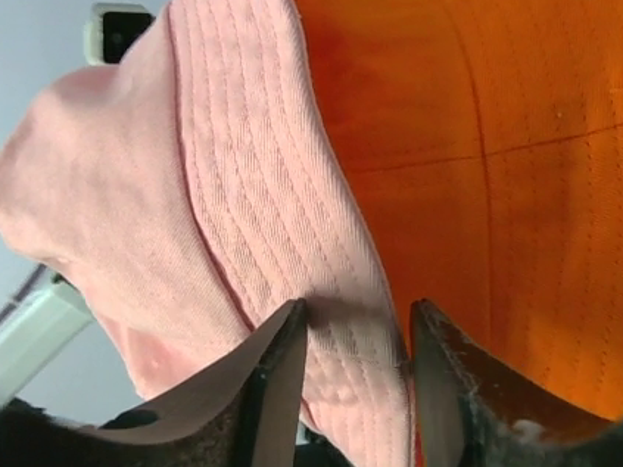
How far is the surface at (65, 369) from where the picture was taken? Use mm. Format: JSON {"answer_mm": 931}
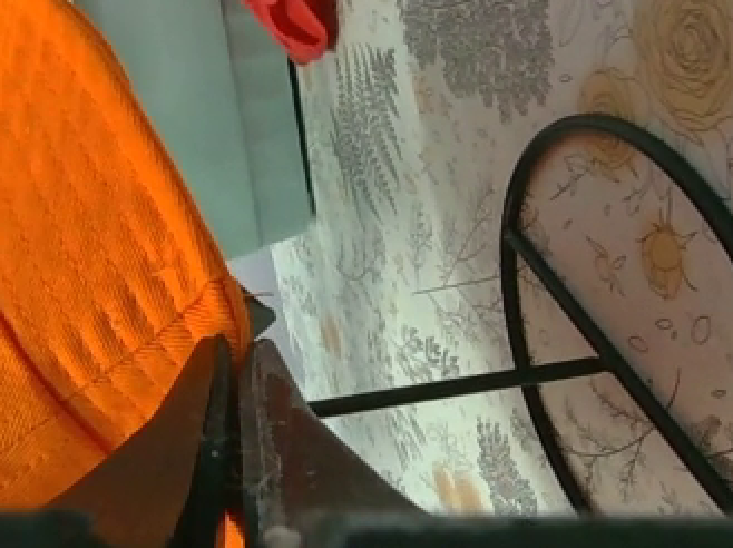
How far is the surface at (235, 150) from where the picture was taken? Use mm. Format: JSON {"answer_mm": 602}
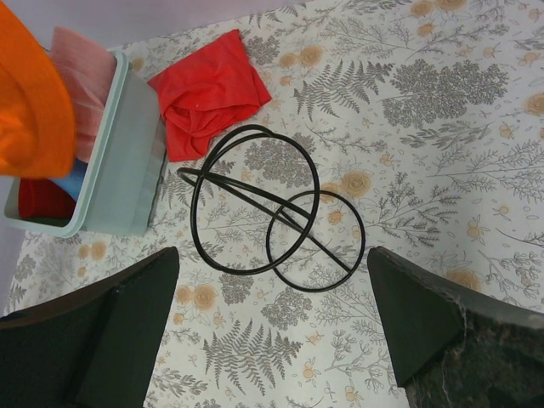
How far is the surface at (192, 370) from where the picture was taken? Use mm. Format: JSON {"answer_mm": 501}
